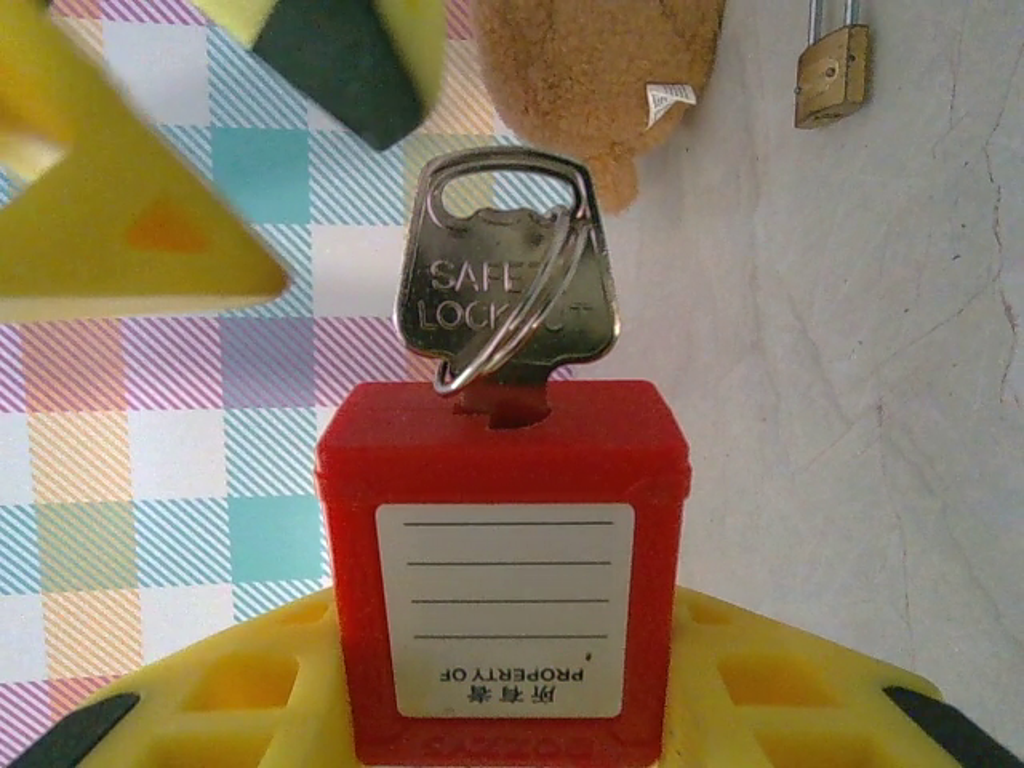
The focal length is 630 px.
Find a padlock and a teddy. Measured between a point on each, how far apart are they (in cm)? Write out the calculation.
Padlock: pixel (504, 464), depth ≈ 6.2 cm
Teddy: pixel (592, 80), depth ≈ 31.2 cm
Offset across the image ≈ 16.6 cm
Depth offset = 31.2 - 6.2 = 25.0 cm
Total distance = √(offset across the image² + depth offset²) = √(16.6² + 25.0²) = 30.0 cm
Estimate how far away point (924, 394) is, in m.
0.191
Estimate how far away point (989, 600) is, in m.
0.170
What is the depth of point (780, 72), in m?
0.264
